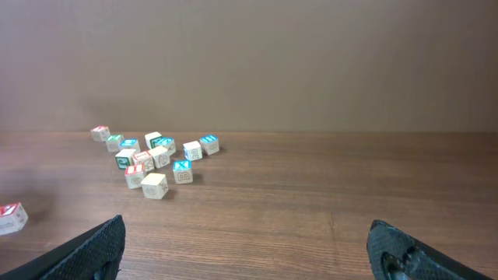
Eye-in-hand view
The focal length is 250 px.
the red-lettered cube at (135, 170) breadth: 0.03 metres
